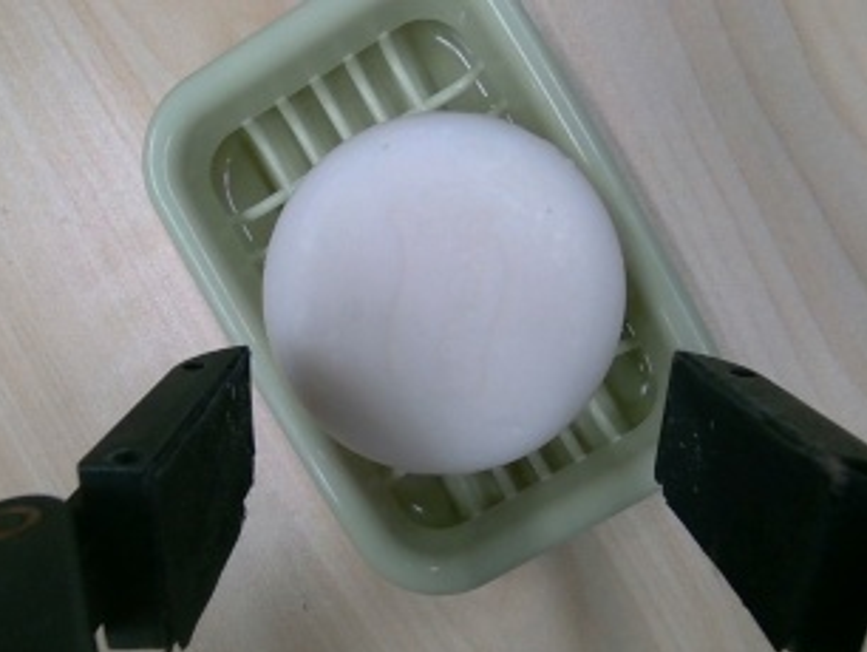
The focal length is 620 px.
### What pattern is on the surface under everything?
Light wood grain

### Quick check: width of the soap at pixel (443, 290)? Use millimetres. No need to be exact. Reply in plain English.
The width of the soap at pixel (443, 290) is 62 mm.

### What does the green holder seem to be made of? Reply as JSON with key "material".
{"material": "plastic"}

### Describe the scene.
A round, whitish object that looks like a bar of soap rests in a pale green rectangular dish with slats. The dish sits at an angle on a light wooden surface. Two black gripper fingers reach in from the lower left and lower right.

